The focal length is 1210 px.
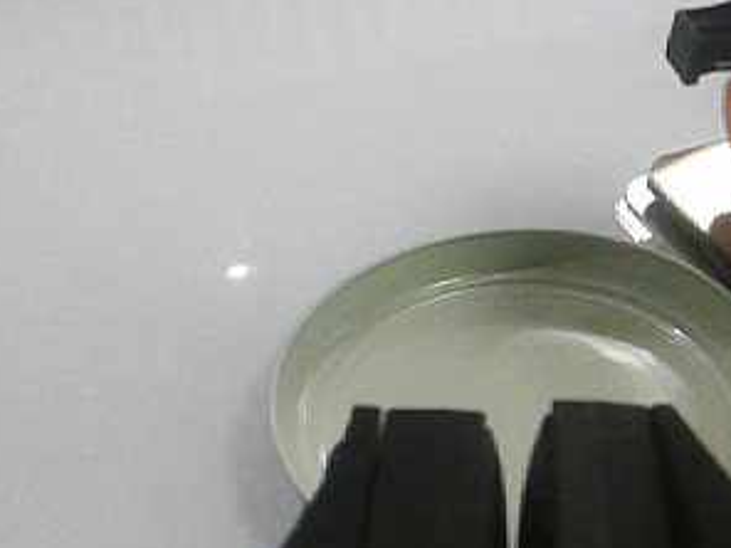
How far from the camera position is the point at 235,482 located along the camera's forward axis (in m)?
0.47

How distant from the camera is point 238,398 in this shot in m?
0.51

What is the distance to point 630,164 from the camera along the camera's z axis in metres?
0.63

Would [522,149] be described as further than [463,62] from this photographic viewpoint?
No

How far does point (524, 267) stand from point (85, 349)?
0.19 m

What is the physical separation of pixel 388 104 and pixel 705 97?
18.4cm

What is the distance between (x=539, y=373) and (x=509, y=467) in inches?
2.13

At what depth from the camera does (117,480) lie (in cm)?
47.9

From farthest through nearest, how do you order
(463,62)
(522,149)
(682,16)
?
(463,62) > (522,149) > (682,16)

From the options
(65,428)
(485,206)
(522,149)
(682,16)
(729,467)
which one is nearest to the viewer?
(682,16)

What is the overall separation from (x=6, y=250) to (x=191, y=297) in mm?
104

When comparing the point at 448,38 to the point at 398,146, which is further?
the point at 448,38

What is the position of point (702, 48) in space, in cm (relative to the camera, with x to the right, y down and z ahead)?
(11.3, -7.6, 39.5)

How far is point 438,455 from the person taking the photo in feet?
0.34

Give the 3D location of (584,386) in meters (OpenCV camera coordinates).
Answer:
(0.088, 0.046, 0.487)

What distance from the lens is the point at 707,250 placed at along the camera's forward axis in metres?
0.51

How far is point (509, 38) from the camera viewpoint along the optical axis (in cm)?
76.5

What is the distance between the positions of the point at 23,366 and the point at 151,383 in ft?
0.19

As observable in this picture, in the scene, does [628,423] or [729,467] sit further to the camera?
[729,467]

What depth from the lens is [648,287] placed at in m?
0.51

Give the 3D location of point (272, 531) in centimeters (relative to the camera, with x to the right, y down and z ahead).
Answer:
(-3.2, 9.3, 45.0)

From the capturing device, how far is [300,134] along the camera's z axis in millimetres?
681

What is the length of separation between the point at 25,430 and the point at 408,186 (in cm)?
22.6
